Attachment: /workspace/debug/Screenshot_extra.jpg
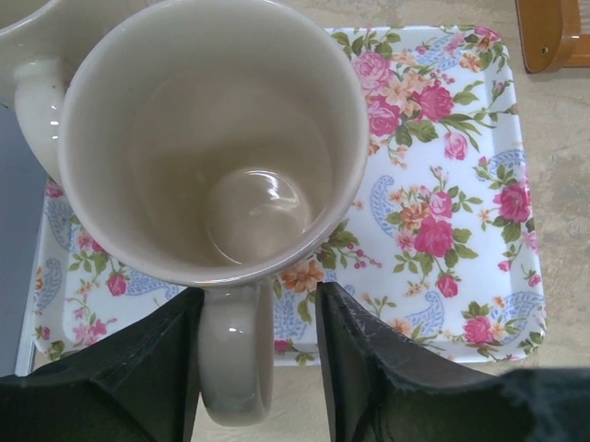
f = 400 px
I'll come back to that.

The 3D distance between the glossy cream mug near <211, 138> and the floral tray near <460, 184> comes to 17 cm.
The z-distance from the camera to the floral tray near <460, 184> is 25 cm.
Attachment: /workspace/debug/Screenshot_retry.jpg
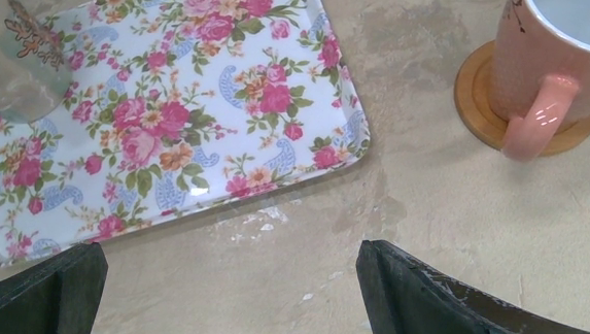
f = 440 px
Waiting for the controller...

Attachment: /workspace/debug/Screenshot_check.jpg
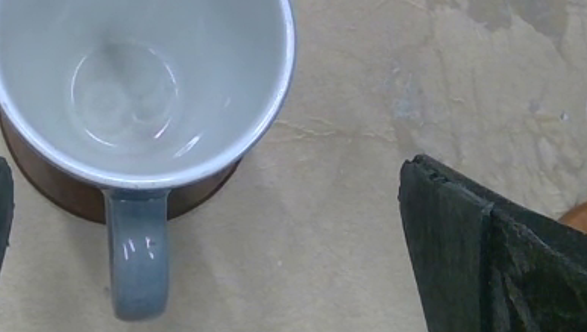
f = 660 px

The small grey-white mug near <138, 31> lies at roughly 22 cm from the camera.
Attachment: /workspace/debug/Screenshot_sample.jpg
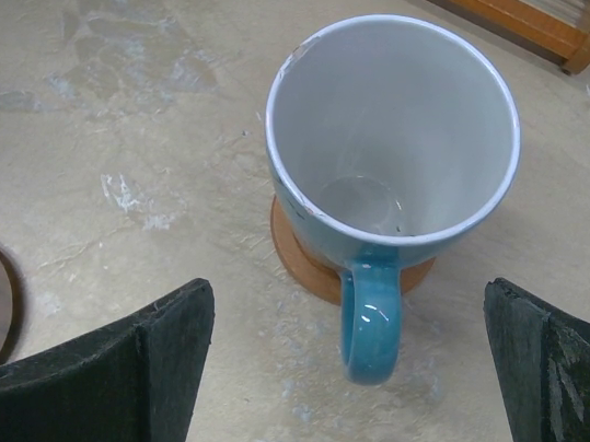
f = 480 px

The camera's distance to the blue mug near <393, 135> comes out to 21 cm.
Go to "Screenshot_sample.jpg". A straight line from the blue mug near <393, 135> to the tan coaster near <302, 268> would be 8 cm long.
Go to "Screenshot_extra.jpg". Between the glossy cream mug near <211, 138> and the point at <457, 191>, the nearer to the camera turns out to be the glossy cream mug near <211, 138>.
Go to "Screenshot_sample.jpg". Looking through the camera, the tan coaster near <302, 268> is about 24 cm away.
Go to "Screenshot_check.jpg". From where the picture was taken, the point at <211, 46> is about 19 cm away.
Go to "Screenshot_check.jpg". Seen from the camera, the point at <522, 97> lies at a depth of 28 cm.
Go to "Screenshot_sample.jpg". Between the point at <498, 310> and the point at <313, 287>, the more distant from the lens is the point at <313, 287>.
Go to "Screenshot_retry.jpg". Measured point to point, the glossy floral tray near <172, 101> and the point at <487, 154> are 23 cm apart.
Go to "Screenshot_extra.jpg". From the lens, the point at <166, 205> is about 14 cm away.
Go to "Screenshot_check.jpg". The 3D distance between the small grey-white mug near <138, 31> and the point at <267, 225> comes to 8 cm.
